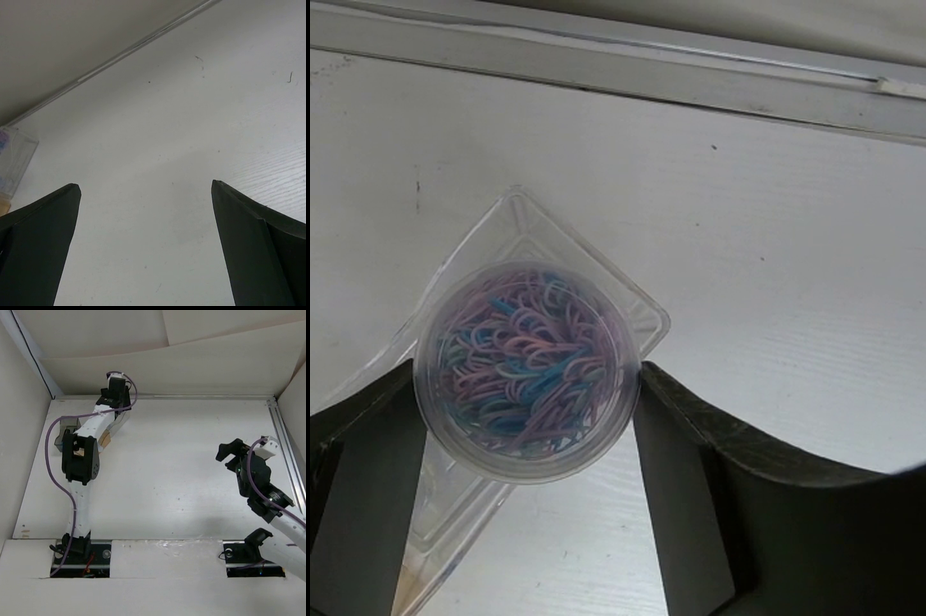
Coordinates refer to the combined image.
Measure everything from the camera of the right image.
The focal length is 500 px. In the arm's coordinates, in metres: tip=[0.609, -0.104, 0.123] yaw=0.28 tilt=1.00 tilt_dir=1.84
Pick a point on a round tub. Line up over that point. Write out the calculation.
Round tub: pixel (524, 371)
Spot straight below the gripper: (529, 369)
Gap right in the picture ≈ -0.002 m
Gap up in the picture ≈ 0.001 m
Picture right, in the arm's axes = (cos(yaw), sin(yaw)) = (cos(0.28), sin(0.28)) = (0.961, 0.276)
Picture up, in the arm's axes = (-sin(yaw), cos(yaw)) = (-0.276, 0.961)
Move = gap right × picture right + gap up × picture up = -0.002 × (0.961, 0.276) + 0.001 × (-0.276, 0.961) = (-0.002, 0.000) m
Target = tip + move = (0.609, -0.104) + (-0.002, 0.000) = (0.607, -0.104) m
Distance to move = √((-0.002)² + 0.000²) = 0.002 m
Lined up already (within 0.02 m)? 0.002 < 0.02, so yes
